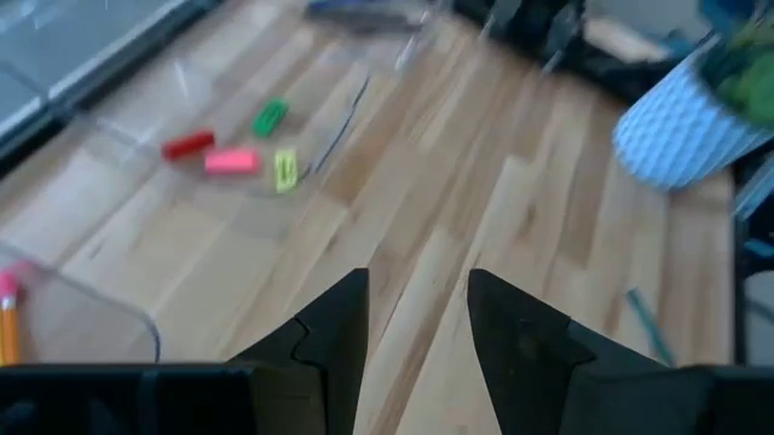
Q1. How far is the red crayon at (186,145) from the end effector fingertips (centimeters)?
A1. 35.6 centimeters

